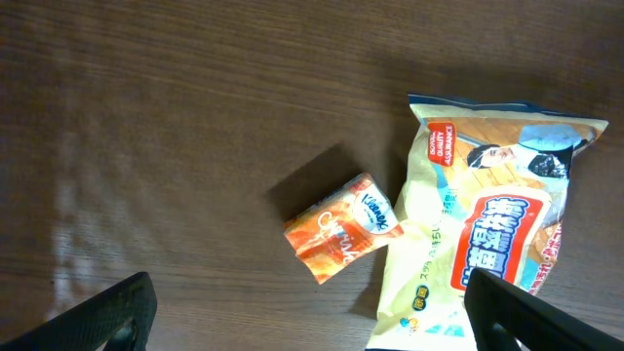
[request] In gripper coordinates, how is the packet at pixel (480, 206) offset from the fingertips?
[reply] 119 millimeters right, 45 millimeters down, 120 millimeters forward
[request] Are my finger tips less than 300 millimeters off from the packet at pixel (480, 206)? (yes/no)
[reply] yes
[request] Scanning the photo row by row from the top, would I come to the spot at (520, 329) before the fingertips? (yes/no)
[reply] no
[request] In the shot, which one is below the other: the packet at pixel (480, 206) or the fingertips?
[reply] the fingertips
